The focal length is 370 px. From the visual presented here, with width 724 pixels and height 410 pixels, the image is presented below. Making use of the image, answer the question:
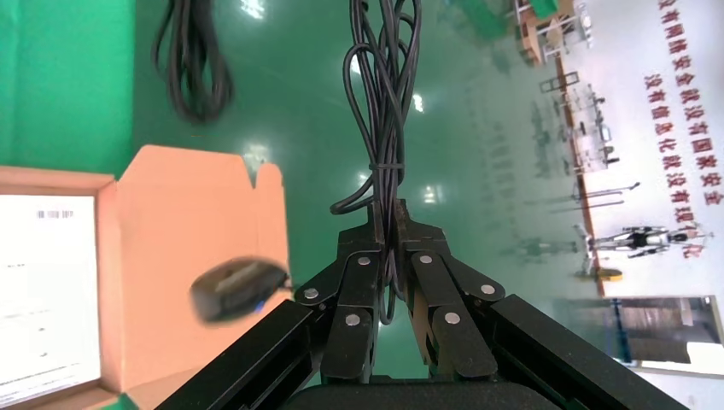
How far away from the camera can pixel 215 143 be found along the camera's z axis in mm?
602

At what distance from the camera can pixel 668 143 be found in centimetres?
299.6

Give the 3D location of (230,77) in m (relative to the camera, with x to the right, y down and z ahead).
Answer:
(-0.234, -0.231, 0.649)

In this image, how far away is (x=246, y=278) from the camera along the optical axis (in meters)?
0.516

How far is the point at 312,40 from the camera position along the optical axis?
84.5cm

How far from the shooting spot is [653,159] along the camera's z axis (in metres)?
3.053

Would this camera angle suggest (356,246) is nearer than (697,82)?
Yes

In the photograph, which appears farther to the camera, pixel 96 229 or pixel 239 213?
pixel 239 213

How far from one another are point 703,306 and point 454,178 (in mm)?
2808

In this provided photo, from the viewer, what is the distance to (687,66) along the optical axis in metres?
2.924

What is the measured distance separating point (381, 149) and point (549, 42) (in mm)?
3521

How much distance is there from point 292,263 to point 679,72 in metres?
3.693

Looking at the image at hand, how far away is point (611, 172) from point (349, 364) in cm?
378.6

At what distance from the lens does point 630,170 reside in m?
3.125

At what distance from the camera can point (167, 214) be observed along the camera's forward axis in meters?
0.452

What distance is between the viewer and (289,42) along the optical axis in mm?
782

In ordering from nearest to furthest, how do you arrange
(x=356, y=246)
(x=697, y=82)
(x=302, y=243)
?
(x=356, y=246), (x=302, y=243), (x=697, y=82)

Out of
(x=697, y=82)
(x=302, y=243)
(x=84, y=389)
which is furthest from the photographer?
(x=697, y=82)

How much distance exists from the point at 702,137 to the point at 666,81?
0.529m

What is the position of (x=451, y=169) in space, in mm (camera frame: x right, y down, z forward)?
(315, -144, 1353)

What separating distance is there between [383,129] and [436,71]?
141.2 centimetres

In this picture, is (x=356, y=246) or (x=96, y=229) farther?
(x=96, y=229)

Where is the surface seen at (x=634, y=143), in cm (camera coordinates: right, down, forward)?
(228.0, -55.1, 311.2)
